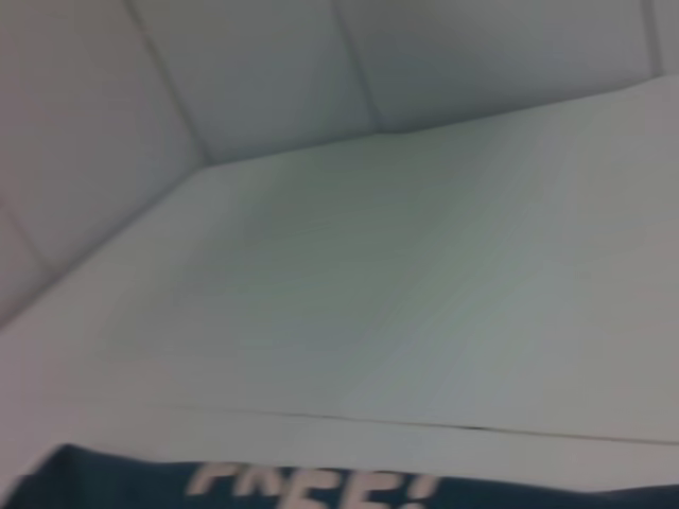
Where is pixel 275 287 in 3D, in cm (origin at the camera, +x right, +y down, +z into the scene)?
(-7.2, 3.1, 66.1)

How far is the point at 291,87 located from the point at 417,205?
388mm

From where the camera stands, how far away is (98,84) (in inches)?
40.49

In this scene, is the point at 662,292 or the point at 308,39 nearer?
the point at 662,292

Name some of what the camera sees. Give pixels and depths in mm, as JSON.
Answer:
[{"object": "lettering", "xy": [312, 485], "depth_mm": 406}, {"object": "table", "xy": [350, 419], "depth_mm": 447}]

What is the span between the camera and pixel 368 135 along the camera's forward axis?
3.216ft

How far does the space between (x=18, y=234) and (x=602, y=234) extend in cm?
78.6

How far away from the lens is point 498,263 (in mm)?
552

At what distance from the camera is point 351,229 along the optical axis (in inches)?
28.22

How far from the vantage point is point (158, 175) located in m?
1.135

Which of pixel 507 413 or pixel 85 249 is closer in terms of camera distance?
pixel 507 413

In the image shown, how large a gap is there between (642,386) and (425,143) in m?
0.548

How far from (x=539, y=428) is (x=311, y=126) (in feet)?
2.410

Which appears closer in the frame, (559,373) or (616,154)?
(559,373)

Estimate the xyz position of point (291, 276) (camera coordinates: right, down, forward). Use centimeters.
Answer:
(-5.7, 2.0, 67.0)

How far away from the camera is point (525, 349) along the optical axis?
0.445 metres

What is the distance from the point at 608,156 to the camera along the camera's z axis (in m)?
0.655

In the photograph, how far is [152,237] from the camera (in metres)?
0.938
